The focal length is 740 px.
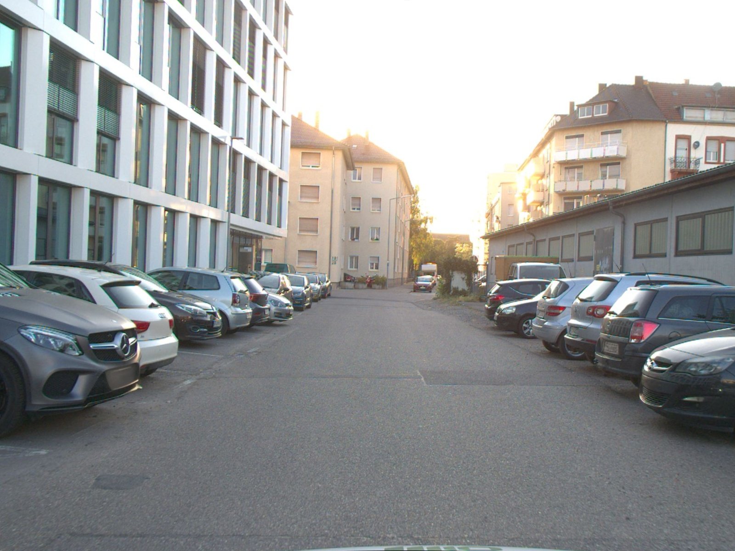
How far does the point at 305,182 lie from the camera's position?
6593 centimetres

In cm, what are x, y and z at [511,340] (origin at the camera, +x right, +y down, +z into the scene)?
(354, 152, 1813)

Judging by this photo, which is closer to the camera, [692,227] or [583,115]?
[692,227]

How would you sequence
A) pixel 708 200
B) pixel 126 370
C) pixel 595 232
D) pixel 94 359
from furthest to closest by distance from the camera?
pixel 595 232, pixel 708 200, pixel 126 370, pixel 94 359

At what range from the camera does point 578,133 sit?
69809mm

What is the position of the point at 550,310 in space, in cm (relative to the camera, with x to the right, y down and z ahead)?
(363, 66, 1456)

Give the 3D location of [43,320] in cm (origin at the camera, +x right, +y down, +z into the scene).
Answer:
(-288, 38, 675)

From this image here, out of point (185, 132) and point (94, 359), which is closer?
point (94, 359)

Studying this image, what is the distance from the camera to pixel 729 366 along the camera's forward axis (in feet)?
22.1

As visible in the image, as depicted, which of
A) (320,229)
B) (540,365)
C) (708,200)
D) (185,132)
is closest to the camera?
(540,365)

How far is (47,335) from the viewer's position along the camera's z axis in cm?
664

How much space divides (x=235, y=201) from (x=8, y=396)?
31066 mm

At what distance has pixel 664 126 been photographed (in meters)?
65.5

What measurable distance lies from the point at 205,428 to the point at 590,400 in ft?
15.4

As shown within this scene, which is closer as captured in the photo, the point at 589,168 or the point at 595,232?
the point at 595,232

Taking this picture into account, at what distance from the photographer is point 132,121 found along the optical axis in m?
24.0

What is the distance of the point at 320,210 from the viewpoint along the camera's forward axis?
65906 millimetres

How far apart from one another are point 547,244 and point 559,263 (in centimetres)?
632

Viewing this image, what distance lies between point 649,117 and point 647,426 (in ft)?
208

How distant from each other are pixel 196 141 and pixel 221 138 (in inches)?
70.1

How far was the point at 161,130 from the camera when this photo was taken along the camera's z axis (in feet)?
87.2

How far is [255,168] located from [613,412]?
109 feet

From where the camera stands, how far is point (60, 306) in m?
7.09
